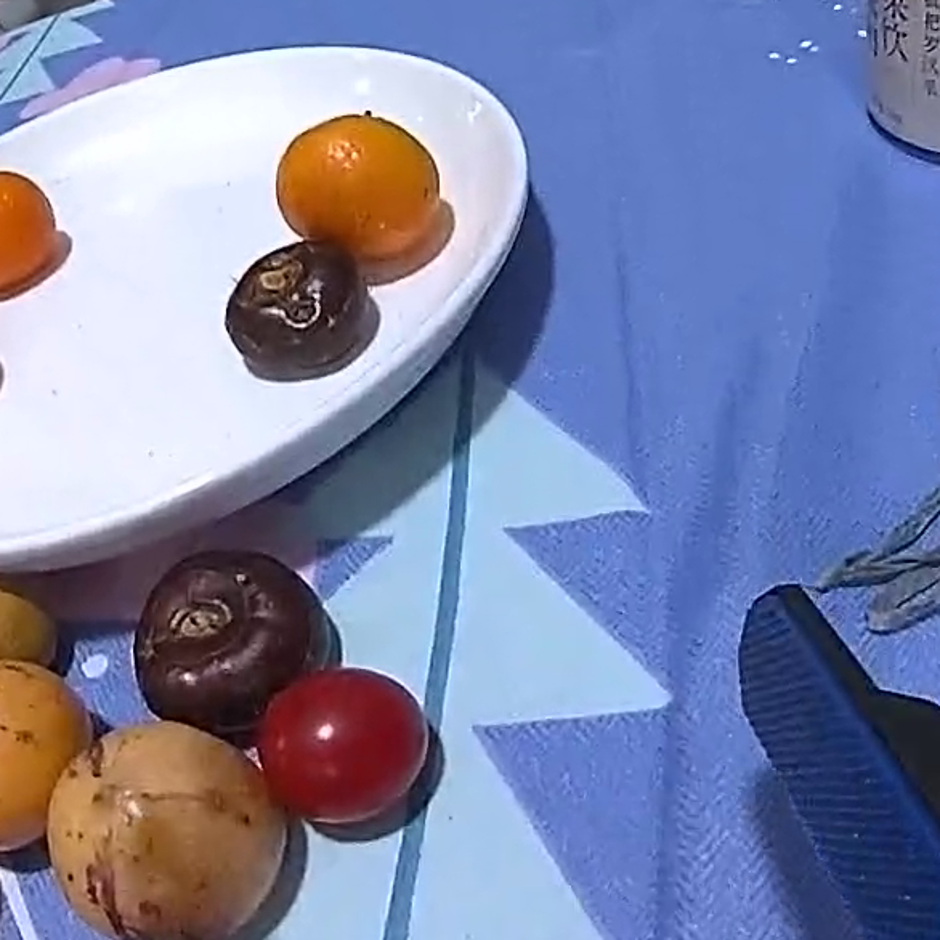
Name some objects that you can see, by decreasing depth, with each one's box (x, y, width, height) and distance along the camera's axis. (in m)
1. dark brown water chestnut: [225, 241, 149, 138], 0.257 m
2. dark brown water chestnut: [133, 550, 186, 189], 0.193 m
3. red cherry tomato: [257, 669, 173, 156], 0.161 m

